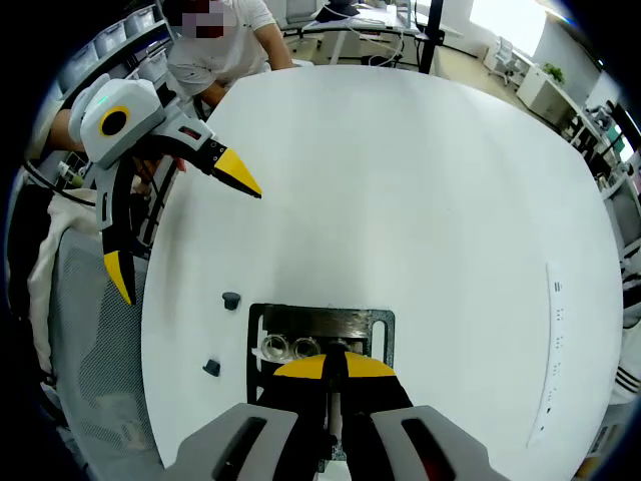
more distant of point (175, 185) / point (210, 270): point (175, 185)
Euclidean point (216, 219)–point (459, 367) (millimetres): 322
nearest pick (point (492, 153), point (459, 367)): point (459, 367)
depth at point (216, 219) (millimetres): 231
depth reading for point (403, 223) (millimetres): 217
distance from camera to point (460, 190) (millimetres): 227
